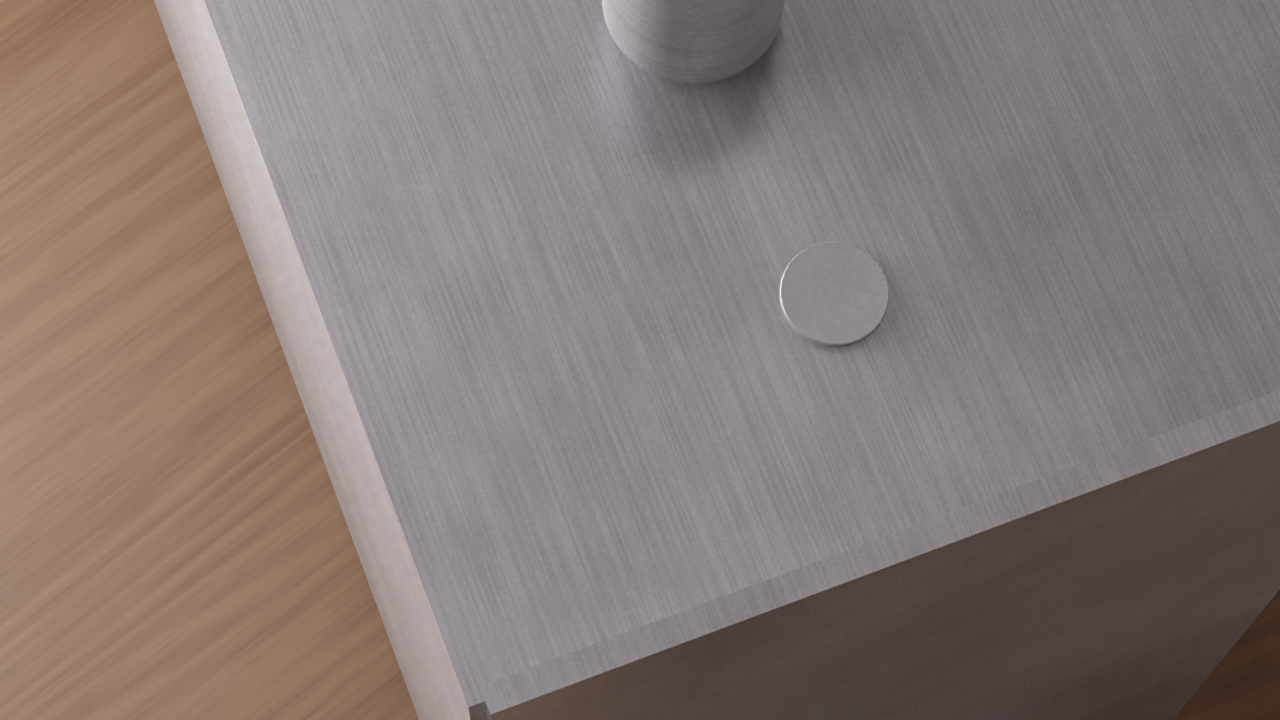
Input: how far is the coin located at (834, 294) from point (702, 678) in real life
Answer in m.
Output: 0.085
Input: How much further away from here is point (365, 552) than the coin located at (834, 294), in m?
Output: 0.275
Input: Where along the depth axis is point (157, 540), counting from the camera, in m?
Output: 1.016
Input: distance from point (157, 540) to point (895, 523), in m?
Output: 0.423
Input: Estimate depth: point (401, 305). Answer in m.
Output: 0.657
